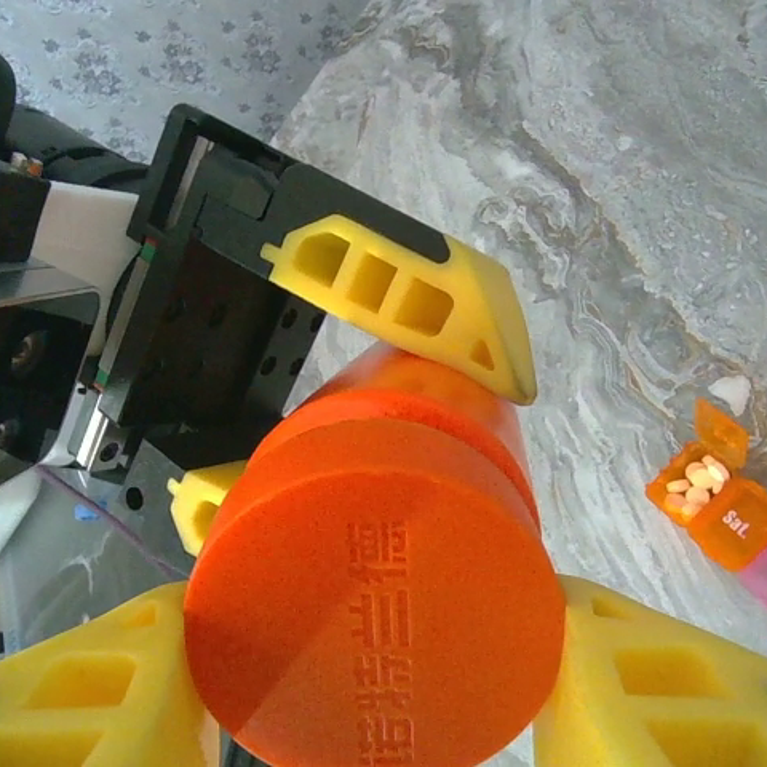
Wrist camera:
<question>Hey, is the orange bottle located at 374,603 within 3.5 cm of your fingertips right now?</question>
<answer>yes</answer>
